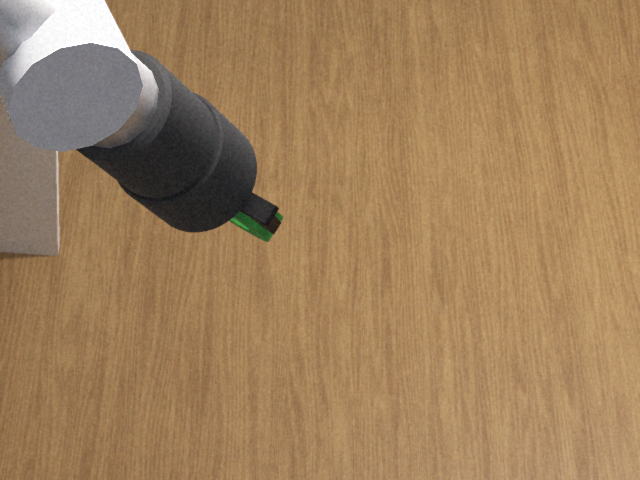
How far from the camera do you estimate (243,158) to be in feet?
3.318

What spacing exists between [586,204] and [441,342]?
1.273 feet

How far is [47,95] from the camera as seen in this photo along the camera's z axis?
0.840m

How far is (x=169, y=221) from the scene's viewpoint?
1.020 meters

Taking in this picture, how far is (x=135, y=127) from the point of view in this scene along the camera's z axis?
3.007ft

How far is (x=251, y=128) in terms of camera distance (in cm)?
253.4

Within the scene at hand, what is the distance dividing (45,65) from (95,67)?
0.028 meters

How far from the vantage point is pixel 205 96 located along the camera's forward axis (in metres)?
2.576

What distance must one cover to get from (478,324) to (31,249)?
0.643 m

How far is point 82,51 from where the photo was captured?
0.829 metres

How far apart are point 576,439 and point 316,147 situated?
2.119 feet

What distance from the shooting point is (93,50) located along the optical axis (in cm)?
83.1

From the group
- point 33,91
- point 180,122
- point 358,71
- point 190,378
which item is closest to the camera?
point 33,91

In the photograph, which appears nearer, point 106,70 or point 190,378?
point 106,70

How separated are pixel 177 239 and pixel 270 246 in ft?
0.445

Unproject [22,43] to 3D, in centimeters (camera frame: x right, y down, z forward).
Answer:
(-15.3, -10.1, 83.3)

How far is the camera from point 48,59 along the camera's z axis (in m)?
0.824

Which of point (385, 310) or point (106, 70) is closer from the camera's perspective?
point (106, 70)

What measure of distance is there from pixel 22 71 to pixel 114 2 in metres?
1.931

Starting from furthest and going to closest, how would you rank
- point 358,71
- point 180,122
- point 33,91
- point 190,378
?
point 358,71 → point 190,378 → point 180,122 → point 33,91

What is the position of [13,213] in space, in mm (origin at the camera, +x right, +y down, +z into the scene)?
(-425, -37, 2240)

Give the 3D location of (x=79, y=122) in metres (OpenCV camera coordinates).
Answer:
(-0.128, -0.063, 0.862)
